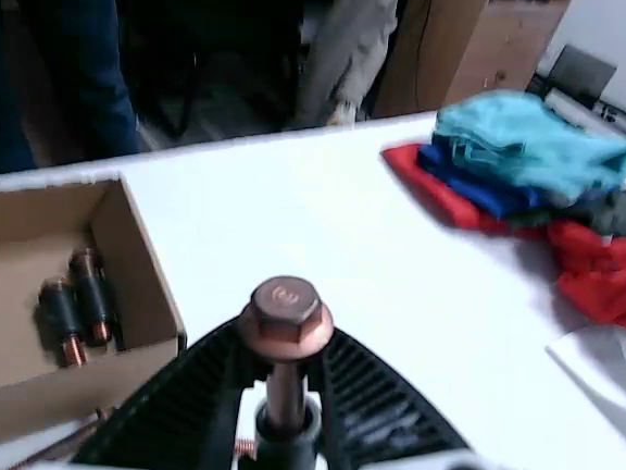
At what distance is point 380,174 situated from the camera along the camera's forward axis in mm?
513

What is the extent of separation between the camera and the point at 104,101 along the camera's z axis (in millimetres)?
908

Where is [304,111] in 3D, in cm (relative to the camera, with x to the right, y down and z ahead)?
(-2.9, -44.0, 176.2)

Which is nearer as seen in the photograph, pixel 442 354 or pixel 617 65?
pixel 442 354

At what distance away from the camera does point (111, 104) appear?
0.921m

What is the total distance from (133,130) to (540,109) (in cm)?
77.1

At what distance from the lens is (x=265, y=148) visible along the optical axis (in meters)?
0.499

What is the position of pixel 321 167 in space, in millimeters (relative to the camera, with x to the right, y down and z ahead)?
(8, -69, 500)

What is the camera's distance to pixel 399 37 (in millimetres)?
1912

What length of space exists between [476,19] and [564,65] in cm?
104.8

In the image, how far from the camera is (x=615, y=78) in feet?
7.562

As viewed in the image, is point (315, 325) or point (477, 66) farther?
point (477, 66)

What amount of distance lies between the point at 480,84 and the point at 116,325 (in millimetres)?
1901

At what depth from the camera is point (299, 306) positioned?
0.379 ft

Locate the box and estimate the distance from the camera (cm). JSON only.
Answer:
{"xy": [132, 244], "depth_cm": 31.3}

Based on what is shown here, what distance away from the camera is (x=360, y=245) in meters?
0.422

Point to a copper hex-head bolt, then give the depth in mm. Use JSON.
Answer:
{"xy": [287, 310], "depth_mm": 114}

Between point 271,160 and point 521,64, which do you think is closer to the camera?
point 271,160

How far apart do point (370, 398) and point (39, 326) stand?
268 mm
